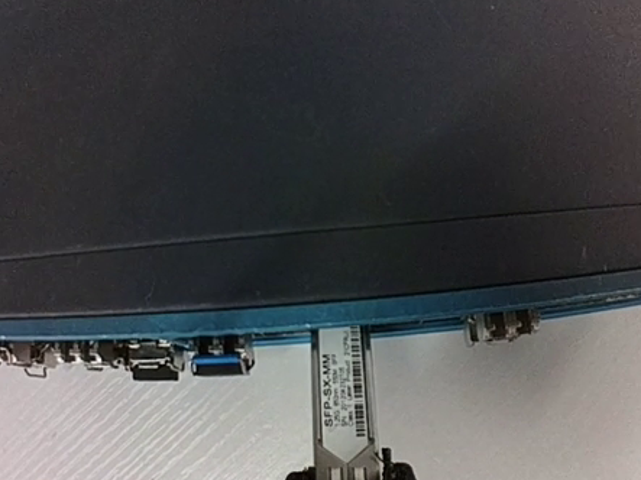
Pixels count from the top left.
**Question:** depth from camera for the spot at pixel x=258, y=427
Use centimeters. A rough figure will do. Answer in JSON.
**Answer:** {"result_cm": 14}

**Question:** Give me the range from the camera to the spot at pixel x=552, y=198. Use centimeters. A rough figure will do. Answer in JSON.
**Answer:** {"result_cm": 11}

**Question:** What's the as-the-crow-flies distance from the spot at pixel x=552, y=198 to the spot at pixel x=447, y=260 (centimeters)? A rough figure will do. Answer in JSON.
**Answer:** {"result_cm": 3}

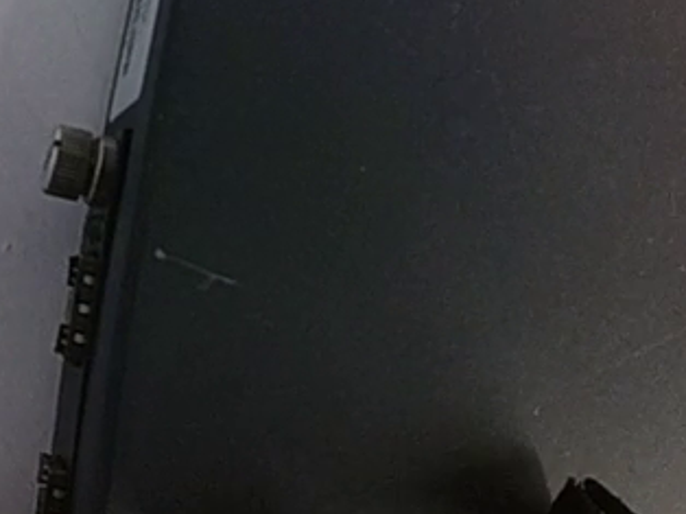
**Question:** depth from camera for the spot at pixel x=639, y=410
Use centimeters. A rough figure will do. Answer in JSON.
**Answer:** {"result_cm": 12}

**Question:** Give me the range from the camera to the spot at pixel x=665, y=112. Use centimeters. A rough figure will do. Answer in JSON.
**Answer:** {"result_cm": 13}

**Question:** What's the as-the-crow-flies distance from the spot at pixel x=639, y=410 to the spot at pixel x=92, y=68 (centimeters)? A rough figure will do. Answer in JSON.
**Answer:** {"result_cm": 11}

